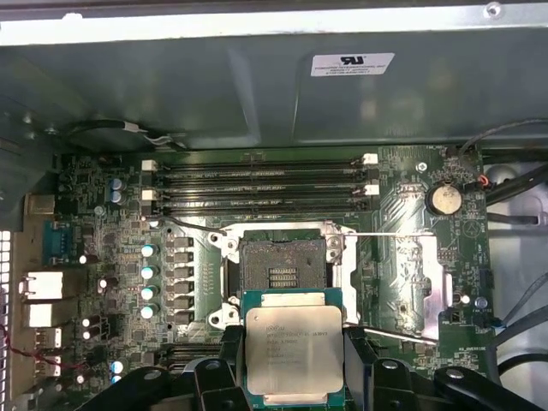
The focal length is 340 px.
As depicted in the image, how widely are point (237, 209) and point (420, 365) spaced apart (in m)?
0.163

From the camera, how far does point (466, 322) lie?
0.229 metres

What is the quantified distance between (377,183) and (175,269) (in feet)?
0.482

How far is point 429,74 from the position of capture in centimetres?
13.9

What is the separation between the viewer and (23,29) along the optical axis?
3.71 inches

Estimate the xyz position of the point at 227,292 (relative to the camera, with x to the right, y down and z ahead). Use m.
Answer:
(-0.030, 0.056, 0.230)

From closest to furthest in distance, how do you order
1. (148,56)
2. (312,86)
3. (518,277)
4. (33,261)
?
(148,56) < (312,86) < (33,261) < (518,277)

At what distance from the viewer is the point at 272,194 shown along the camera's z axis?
23.8 centimetres

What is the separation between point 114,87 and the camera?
147 millimetres

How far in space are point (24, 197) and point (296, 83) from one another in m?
0.185

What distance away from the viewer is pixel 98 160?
0.243m

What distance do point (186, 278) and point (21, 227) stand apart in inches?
4.19

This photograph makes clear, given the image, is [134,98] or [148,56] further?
[134,98]

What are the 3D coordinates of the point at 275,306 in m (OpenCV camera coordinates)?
(0.001, 0.044, 0.155)

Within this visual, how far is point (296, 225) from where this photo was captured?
23.5 centimetres

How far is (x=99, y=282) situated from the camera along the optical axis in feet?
0.762

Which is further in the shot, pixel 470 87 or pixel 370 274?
pixel 370 274

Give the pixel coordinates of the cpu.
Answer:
(293, 351)
